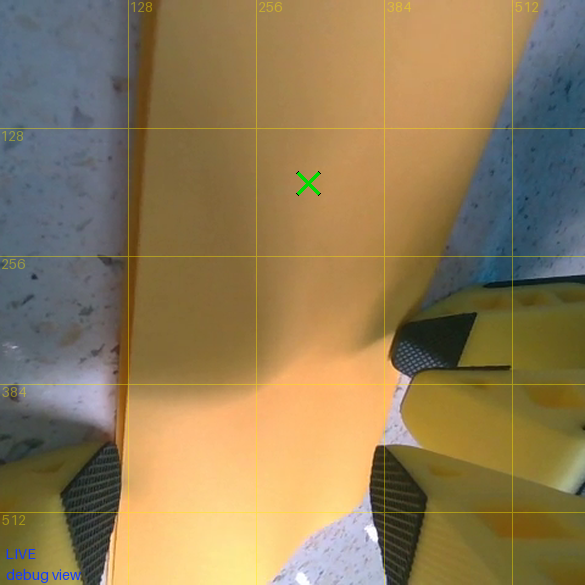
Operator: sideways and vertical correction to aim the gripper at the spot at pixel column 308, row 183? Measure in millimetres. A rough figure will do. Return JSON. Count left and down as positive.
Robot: {"left_mm": -12, "down_mm": -50}
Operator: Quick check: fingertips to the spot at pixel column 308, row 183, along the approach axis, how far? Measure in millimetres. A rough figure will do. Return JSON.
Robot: {"answer_mm": 25}
